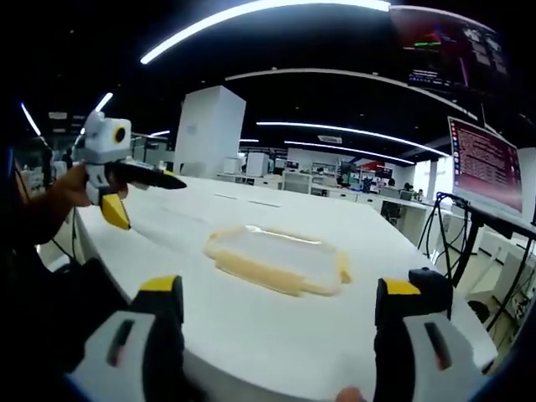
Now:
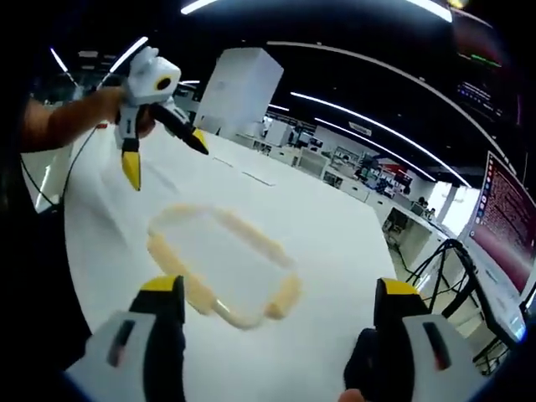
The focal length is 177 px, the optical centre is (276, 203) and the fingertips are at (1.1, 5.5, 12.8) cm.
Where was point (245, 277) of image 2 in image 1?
[310, 264]
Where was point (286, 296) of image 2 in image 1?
[345, 267]
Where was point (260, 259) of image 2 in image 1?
[312, 251]
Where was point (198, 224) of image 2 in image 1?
[251, 239]
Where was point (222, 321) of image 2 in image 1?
[313, 294]
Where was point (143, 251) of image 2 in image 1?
[214, 270]
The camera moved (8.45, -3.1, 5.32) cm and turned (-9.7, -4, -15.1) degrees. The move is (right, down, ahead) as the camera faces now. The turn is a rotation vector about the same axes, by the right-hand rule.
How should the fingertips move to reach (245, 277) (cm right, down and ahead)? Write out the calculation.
Same point in image 1: (310, 264)
Lens distortion: small
With the camera's turn undone = (310, 264) rotated by (9.7, 4, 15.1) degrees = (308, 241)
Parallax in x = 308 - 245 = 63 px
Pixels from centre = 308 - 276 = 32 px
Depth = (focal length · move right - pixels from centre · move ahead) / parallax = (177 · 8.45 - 32 · 5.32) / 63 = (1495.65 - 170.24) / 63 = 1325.41 / 63 = 21.0 cm
Right of the camera ≈ -3.9 cm
Down from the camera ≈ 9.5 cm
From the fingertips = (right, down, depth) - fingertips = (-3.9, 9.5, 21.0) - (1.1, 5.5, 12.8) = (-5.0, 4.0, 8.2) cm
If I closed now, would that point be between the fingertips? no
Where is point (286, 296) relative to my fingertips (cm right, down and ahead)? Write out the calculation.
Same point in image 1: (345, 267)
Lens distortion: too large to triangulate
Depth ≈ 19.3 cm
Right of the camera ≈ 1.2 cm
Down from the camera ≈ 11.3 cm
From the fingertips = (right, down, depth) - fingertips = (1.2, 11.3, 19.3) - (1.1, 5.5, 12.8) = (0.1, 5.8, 6.5) cm
If I closed now, would that point be between the fingertips? no
